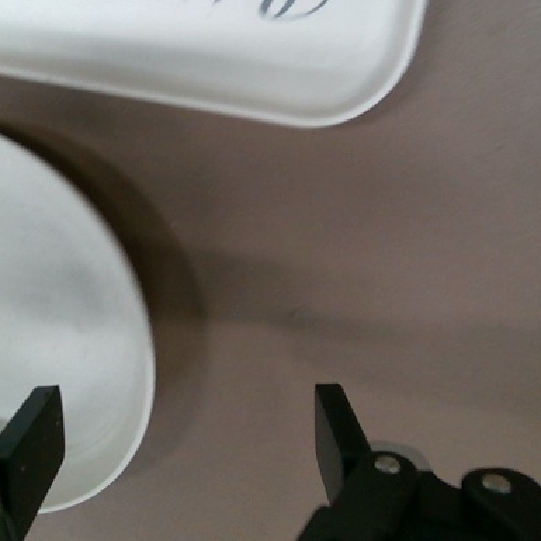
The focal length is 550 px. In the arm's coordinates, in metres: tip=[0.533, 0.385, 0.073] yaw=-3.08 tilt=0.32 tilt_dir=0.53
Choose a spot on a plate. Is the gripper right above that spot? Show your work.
Plate: pixel (103, 288)
Where the gripper would land: (247, 300)
Gap right in the picture ≈ -0.064 m
Gap up in the picture ≈ 0.002 m
Picture right, in the arm's axes = (cos(yaw), sin(yaw)) = (cos(-3.08), sin(-3.08)) = (-0.998, -0.062)
Picture up, in the arm's axes = (-sin(yaw), cos(yaw)) = (0.062, -0.998)
Move = gap right × picture right + gap up × picture up = -0.064 × (-0.998, -0.062) + 0.002 × (0.062, -0.998) = (0.064, 0.002) m
Goal = tip + move = (0.533, 0.385) + (0.064, 0.002) = (0.597, 0.387) m
Distance to move = √(0.064² + 0.002²) = 0.064 m
Lined up (within 0.02 m)? 0.064 ≥ 0.02, so no
